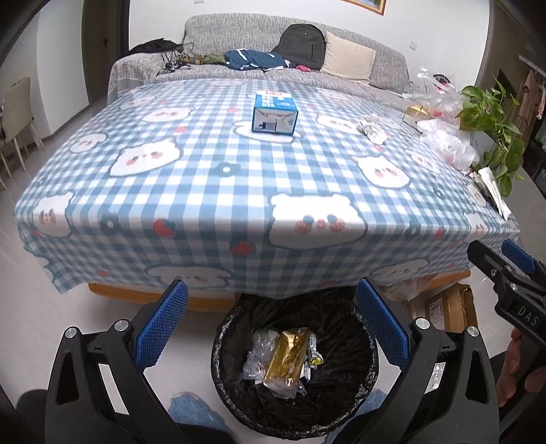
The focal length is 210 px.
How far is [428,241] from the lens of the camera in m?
0.239

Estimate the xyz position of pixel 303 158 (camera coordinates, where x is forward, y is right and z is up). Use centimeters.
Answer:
(26.4, 4.3, 8.5)

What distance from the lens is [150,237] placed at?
0.620 feet

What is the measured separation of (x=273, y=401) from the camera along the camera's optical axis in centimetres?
30.0

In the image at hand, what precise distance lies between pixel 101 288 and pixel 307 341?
1.723ft

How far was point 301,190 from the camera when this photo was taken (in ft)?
0.725

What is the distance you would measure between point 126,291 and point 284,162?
453 millimetres

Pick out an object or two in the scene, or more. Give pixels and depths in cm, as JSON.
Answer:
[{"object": "black-lined round bin", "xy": [341, 392], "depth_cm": 27.2}]

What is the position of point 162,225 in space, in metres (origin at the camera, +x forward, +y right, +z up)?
(0.180, -0.102, -0.001)

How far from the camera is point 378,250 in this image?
0.785 feet

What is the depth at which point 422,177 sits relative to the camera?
0.299m

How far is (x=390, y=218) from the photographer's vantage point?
21.4cm

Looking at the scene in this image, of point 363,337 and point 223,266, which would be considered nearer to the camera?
point 223,266

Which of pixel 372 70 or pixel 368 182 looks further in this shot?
pixel 372 70

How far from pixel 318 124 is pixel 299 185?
0.661 ft

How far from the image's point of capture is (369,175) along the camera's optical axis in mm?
265

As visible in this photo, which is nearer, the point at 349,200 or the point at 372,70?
the point at 349,200

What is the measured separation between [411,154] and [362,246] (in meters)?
0.288
